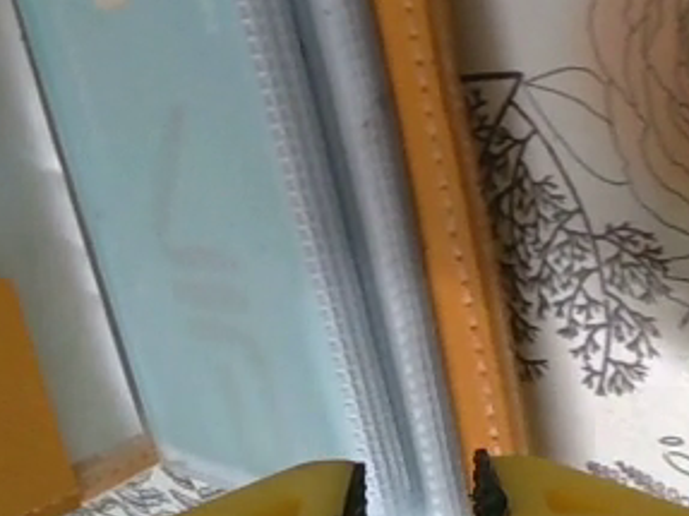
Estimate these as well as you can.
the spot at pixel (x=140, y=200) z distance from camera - 5.4 inches
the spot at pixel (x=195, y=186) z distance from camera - 4.9 inches
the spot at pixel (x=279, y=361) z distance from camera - 4.9 inches
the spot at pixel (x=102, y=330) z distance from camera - 6.4 inches
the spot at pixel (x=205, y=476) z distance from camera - 6.2 inches
